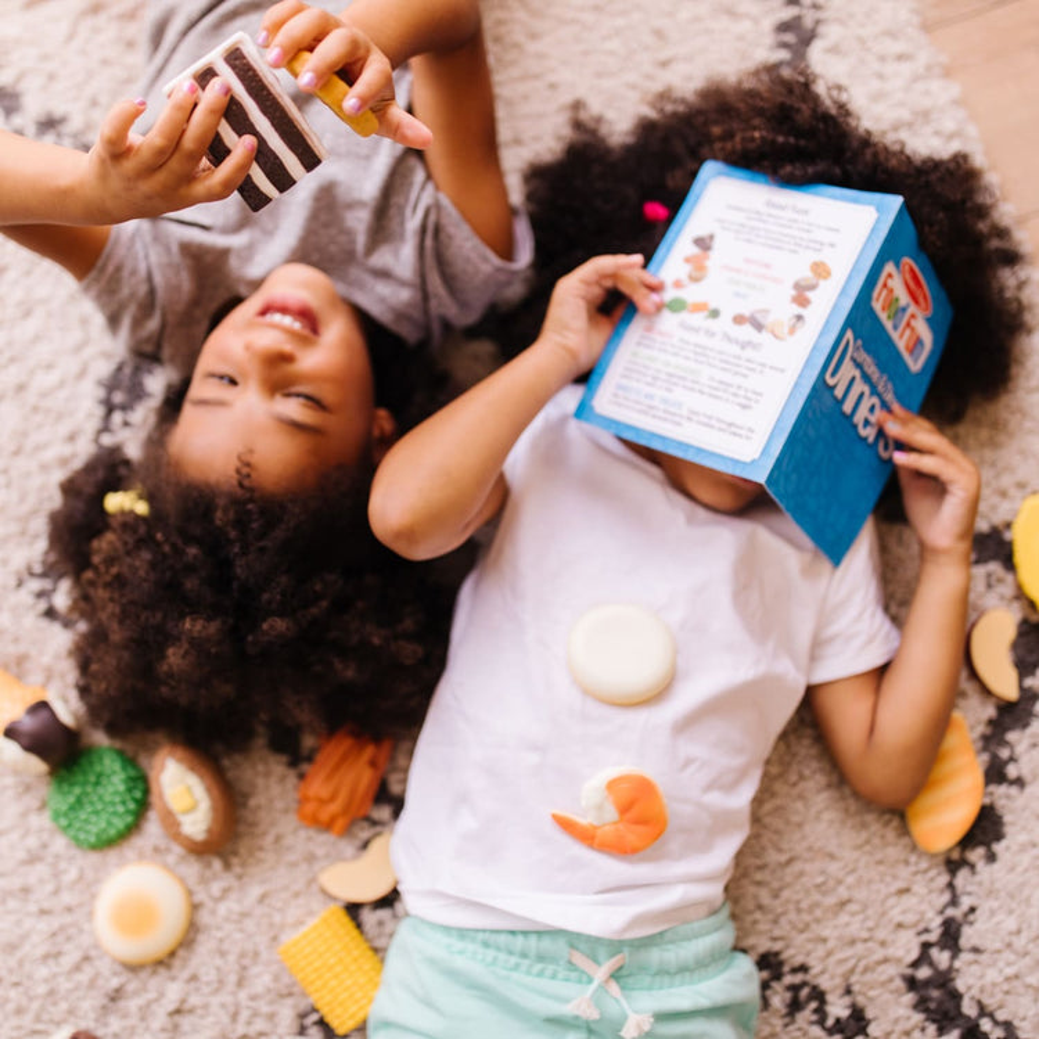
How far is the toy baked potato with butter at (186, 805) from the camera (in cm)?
87.7
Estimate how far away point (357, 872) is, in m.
0.90
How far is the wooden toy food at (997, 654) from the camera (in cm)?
87.3
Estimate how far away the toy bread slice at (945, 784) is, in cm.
86.5
